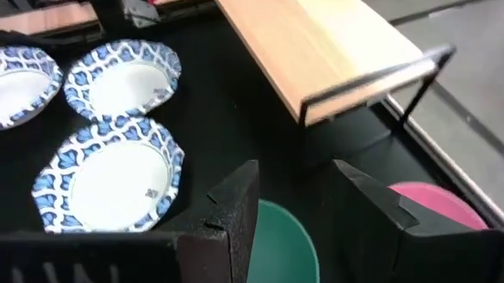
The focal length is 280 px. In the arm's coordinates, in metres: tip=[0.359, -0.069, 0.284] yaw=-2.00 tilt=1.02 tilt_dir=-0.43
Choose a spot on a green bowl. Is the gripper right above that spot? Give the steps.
Green bowl: at (289, 249)
Where the gripper would land: below the picture
Error right in the picture ≈ 0.005 m
Error up in the picture ≈ 0.034 m
Picture right, in the arm's axes = (cos(yaw), sin(yaw)) = (cos(-2.00), sin(-2.00)) = (-0.416, -0.909)
Picture up, in the arm's axes = (-sin(yaw), cos(yaw)) = (0.909, -0.416)
Move = error right · picture right + error up · picture up = 0.005 · (-0.416, -0.909) + 0.034 · (0.909, -0.416) = (0.029, -0.019) m
New position = tip + move = (0.359, -0.069) + (0.029, -0.019) = (0.388, -0.088) m
Length of the move = √(0.029² + (-0.019)²) = 0.035 m
Lined up (within 0.02 m)? 0.035 ≥ 0.02, so no
